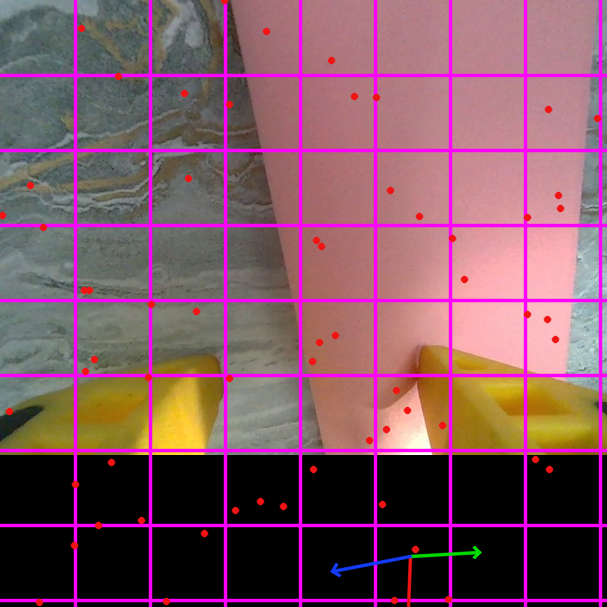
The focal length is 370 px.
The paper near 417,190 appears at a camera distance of 9.0 cm.
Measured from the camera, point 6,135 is 6.6 cm away.
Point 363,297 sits 9.5 cm from the camera.
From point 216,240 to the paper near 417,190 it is 4.9 cm.
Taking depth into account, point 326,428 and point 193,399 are 4.3 cm apart.
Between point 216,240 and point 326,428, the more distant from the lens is point 326,428.
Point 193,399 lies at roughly 8.0 cm from the camera.
